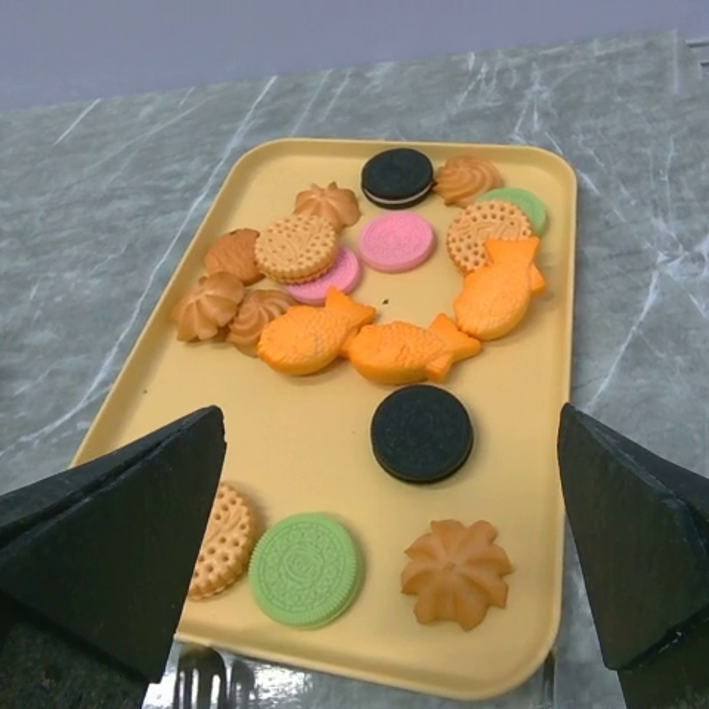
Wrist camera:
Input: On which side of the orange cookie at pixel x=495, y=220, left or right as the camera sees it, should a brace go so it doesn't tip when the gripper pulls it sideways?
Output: Left
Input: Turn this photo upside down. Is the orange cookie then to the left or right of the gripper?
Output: Left
